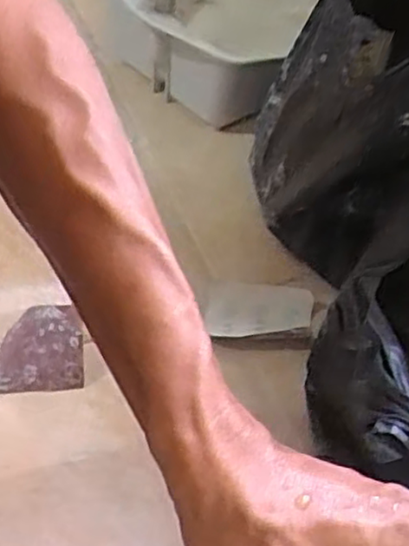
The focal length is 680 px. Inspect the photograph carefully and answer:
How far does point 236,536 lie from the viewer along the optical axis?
0.226 m

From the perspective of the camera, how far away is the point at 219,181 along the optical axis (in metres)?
0.769

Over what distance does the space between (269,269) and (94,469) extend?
0.268 m

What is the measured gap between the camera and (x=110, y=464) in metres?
0.563

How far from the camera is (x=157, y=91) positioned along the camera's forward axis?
0.835 meters

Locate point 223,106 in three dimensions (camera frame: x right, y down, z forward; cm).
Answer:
(1.8, -17.8, 80.5)

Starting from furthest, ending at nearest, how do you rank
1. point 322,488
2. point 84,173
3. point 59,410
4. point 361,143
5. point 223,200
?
point 223,200 > point 59,410 > point 361,143 > point 84,173 > point 322,488

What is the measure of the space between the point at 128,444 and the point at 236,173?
1.111ft

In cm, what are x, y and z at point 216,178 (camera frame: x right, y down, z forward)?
(1.0, -9.8, 77.4)

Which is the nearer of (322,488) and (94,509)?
(322,488)

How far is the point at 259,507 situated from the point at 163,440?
1.78 inches

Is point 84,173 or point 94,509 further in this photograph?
point 94,509

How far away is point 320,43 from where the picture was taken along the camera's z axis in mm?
583

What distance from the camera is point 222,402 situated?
0.829 feet

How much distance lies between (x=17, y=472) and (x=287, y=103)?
40.7cm

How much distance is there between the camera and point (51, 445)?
1.888ft

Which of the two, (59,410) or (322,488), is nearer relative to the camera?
(322,488)

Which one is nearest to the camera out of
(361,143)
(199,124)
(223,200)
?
(361,143)

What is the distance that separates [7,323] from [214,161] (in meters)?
0.300

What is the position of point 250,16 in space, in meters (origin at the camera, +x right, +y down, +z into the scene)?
(0.057, -0.334, 1.001)

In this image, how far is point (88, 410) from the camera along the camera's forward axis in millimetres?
597

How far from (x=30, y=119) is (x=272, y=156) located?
1.434ft

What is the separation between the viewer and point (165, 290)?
266mm
